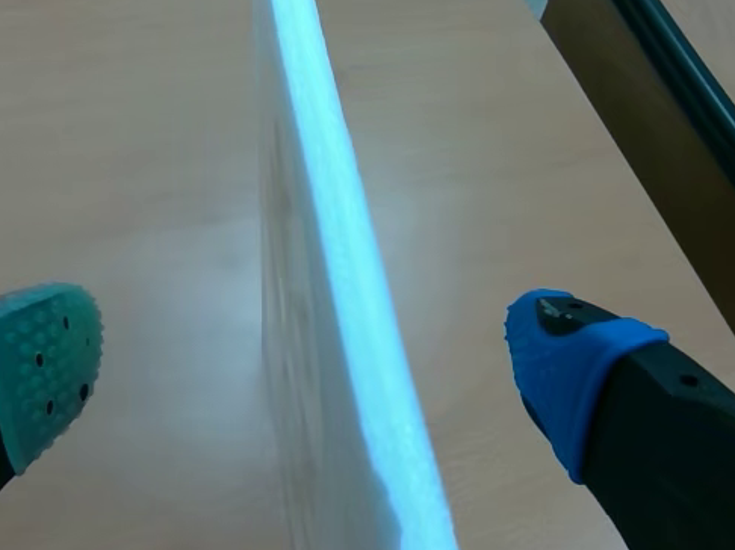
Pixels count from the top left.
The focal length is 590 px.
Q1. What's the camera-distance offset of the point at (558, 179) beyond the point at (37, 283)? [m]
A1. 0.059 meters

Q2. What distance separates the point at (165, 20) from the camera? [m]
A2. 0.301 meters

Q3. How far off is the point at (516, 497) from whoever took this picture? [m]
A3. 0.204 meters

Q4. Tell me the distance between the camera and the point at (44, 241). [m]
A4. 0.230 meters

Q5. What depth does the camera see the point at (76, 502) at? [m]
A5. 0.185 meters

